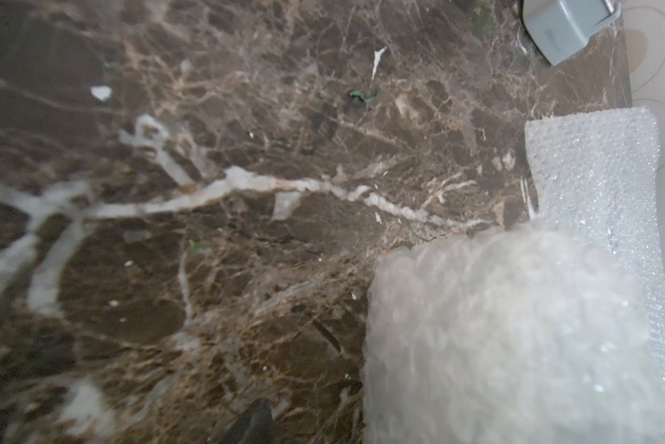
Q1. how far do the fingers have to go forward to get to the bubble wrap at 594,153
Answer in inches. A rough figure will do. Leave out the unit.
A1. 8

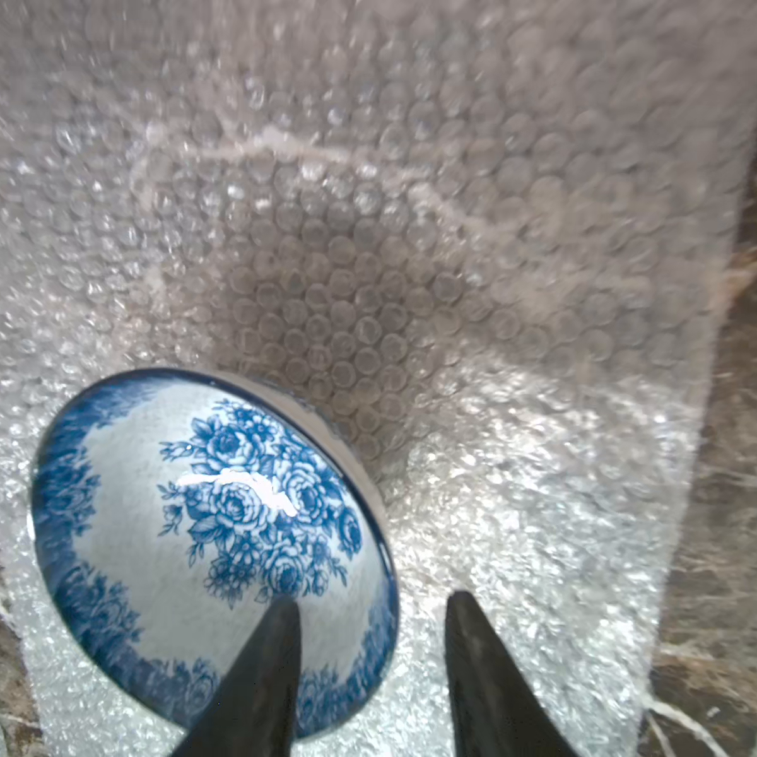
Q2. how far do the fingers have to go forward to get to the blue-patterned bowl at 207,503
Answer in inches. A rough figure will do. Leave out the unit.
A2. 3

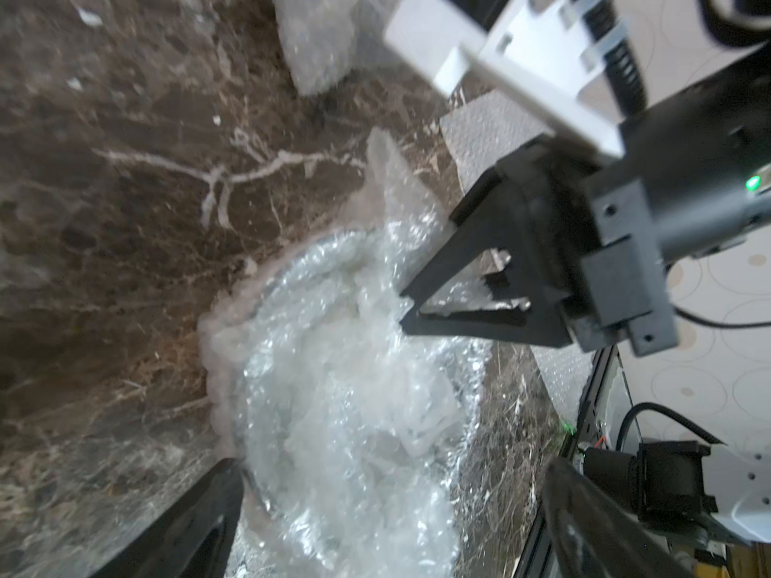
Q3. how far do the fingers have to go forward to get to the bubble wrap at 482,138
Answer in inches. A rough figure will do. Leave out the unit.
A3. 13

